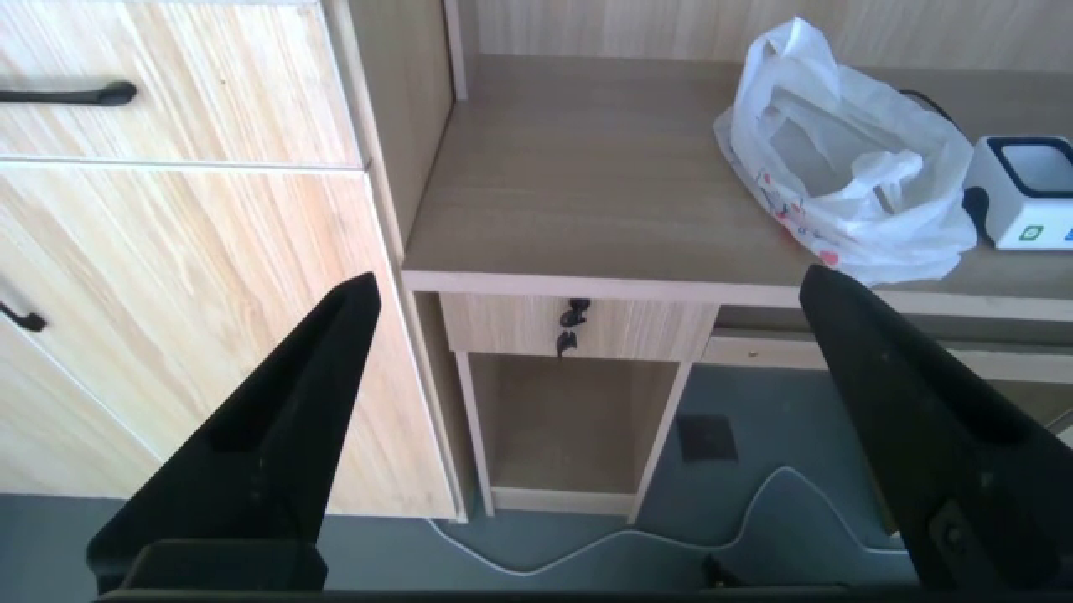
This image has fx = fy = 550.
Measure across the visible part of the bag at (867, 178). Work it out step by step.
True size ≈ 27.5 cm
Endpoints: (739, 89), (968, 249)
Size in pixels = √((968 − 739)² + (249 − 89)²) = 279 px
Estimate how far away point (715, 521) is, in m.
0.982
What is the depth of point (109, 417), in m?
0.715
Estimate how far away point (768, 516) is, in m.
0.986
